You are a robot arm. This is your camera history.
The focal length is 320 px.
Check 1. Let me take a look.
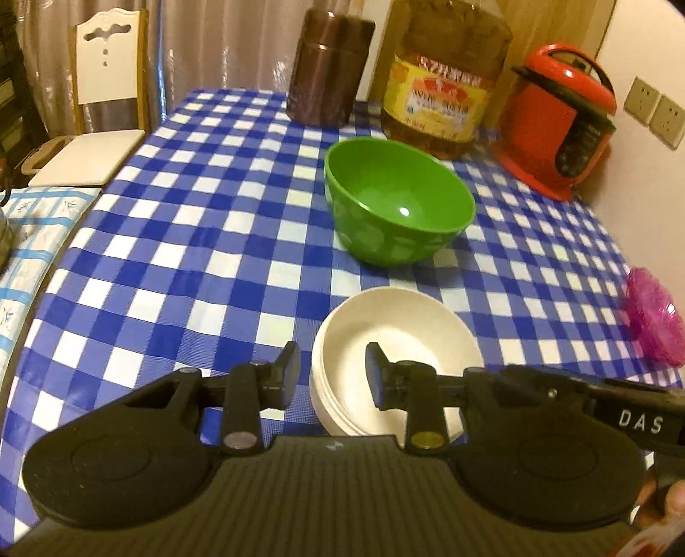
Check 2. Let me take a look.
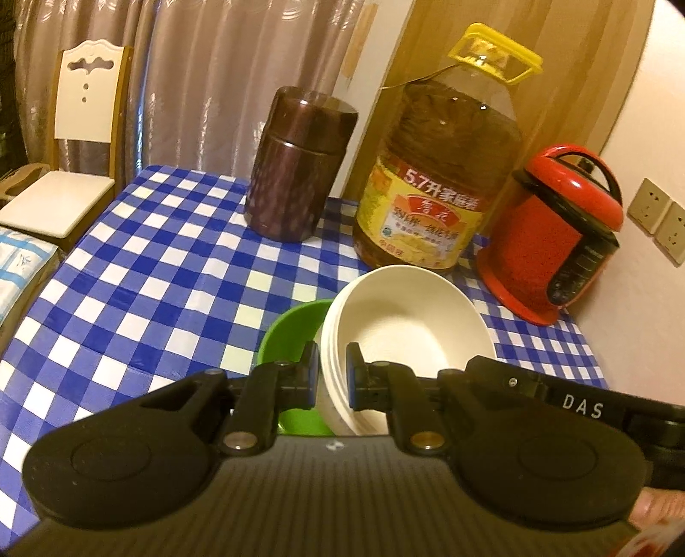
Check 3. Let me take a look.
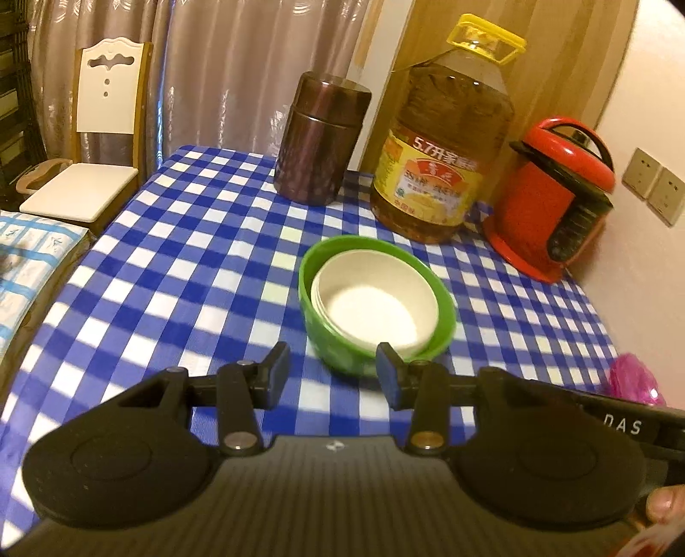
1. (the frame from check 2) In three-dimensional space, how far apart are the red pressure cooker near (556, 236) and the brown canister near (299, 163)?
38.3 cm
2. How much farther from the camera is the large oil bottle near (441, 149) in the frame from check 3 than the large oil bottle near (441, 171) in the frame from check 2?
5.7 cm
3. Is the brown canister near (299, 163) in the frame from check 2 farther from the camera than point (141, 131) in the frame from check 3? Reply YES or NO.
NO
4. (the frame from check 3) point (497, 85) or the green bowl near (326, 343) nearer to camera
the green bowl near (326, 343)
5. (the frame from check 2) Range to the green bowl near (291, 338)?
25.4 cm
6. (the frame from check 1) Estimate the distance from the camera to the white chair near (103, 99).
93.2 cm
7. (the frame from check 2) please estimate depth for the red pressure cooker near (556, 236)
39.2 cm
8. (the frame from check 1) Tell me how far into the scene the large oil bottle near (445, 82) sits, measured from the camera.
38.7 cm
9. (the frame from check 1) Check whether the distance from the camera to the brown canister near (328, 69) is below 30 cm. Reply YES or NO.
NO
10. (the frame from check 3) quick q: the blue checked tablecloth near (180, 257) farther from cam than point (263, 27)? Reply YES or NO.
NO
